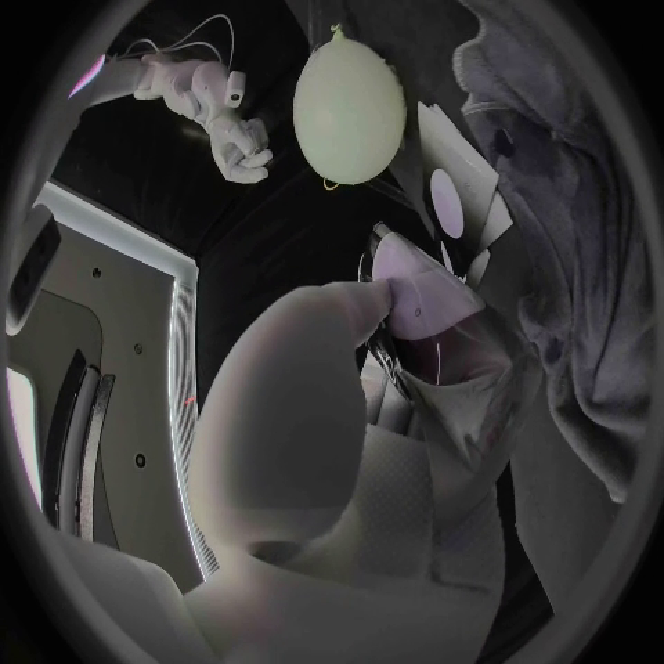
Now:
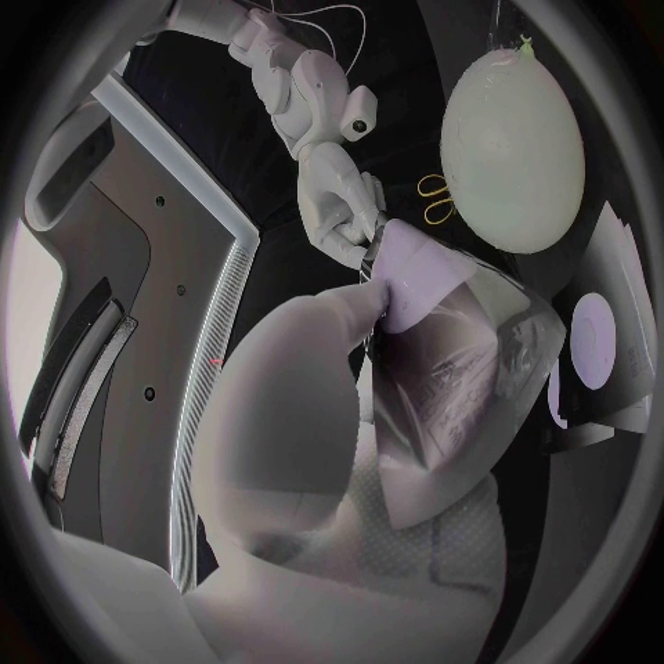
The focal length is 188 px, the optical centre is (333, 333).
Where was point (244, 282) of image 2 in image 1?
[194, 315]
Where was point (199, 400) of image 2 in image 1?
[185, 446]
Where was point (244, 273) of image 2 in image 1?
[191, 306]
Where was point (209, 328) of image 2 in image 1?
[175, 373]
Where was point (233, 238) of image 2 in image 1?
[172, 278]
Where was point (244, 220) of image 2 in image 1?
[178, 256]
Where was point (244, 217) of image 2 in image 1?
[177, 253]
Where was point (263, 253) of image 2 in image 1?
[205, 279]
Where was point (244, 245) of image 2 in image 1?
[184, 280]
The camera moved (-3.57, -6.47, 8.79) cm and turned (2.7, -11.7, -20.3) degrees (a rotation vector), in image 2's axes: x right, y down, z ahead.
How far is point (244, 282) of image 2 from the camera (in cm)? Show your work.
Same point in image 1: (194, 315)
Lens distortion: too large to triangulate
Depth by eye ≈ 138.1 cm
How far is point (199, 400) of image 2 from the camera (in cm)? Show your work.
Same point in image 1: (185, 446)
Lens distortion: too large to triangulate
Depth by eye ≈ 105.2 cm
